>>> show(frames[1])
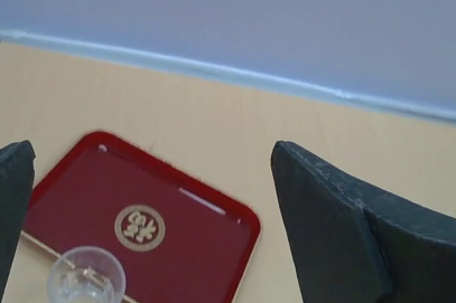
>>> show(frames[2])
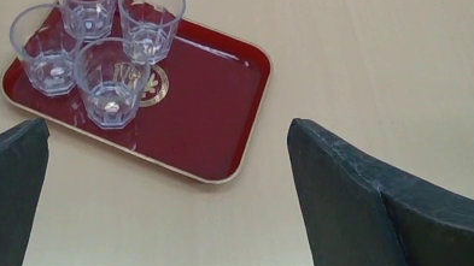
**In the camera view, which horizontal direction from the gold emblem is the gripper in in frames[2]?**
Right

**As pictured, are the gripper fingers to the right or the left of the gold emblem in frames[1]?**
Right

